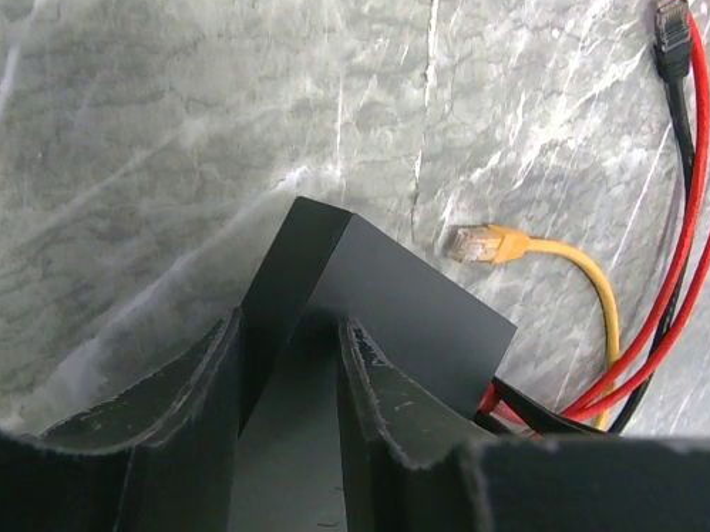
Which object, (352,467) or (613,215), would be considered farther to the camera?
(613,215)

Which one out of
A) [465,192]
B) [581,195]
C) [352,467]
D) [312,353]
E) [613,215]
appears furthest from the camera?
[613,215]

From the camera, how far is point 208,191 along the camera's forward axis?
14.2 cm

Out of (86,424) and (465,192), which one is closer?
(86,424)

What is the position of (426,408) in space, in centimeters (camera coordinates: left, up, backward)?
(-1.1, -2.2, -8.7)

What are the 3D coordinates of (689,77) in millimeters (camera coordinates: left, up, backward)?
(-178, 101, -307)

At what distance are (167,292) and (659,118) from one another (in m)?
0.270

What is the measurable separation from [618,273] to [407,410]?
0.267m

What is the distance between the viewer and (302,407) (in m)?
0.148

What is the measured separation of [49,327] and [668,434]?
0.478 m

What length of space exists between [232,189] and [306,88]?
35 millimetres

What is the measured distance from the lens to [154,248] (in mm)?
137

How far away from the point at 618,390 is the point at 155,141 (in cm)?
29.8

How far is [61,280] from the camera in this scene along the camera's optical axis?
0.124m

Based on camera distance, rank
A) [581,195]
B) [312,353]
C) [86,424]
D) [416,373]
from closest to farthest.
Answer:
[86,424]
[312,353]
[416,373]
[581,195]

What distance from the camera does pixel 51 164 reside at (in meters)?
0.116

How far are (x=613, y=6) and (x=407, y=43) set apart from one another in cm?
12.2

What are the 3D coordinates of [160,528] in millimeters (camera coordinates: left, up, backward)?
(23, -31, -65)

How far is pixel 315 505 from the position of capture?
16.3 cm

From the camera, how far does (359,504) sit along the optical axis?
3.28 inches

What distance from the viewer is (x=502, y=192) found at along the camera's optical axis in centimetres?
22.5

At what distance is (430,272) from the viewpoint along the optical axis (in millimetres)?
168
